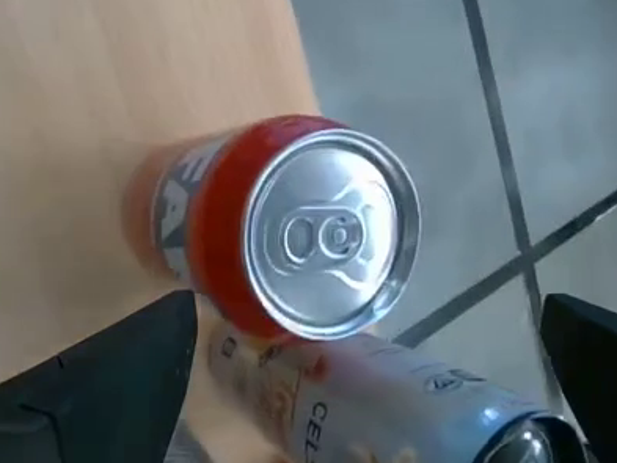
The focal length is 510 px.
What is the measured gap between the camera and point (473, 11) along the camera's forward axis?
66.02 inches

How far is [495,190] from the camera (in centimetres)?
180.0

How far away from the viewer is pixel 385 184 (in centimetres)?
13.5

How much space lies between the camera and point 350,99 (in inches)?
57.28

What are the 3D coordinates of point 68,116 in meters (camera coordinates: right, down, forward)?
(-0.095, -0.046, 0.206)

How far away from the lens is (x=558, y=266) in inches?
80.03

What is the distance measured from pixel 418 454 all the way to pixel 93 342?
0.083 meters

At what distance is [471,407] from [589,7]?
239.4 cm

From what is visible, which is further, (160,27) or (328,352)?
(160,27)

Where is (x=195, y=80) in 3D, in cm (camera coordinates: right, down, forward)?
(-5.0, -6.8, 23.0)

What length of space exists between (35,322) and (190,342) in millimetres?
132

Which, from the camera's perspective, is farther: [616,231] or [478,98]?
[616,231]

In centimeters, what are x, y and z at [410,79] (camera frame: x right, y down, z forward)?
(31.9, -47.3, 156.1)

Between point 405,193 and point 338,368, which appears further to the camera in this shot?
point 338,368

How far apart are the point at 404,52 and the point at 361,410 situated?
1.545 meters

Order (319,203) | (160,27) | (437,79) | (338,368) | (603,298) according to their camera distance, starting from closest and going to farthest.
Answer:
(319,203) → (338,368) → (160,27) → (437,79) → (603,298)

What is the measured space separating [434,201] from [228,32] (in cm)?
148.5

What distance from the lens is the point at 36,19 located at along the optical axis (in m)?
0.198

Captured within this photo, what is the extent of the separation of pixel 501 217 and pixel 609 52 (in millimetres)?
976

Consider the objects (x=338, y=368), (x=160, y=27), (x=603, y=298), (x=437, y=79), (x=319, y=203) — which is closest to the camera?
(x=319, y=203)

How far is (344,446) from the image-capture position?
145 millimetres

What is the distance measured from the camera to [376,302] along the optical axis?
0.137 metres

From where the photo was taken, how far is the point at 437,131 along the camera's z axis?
163.5 cm
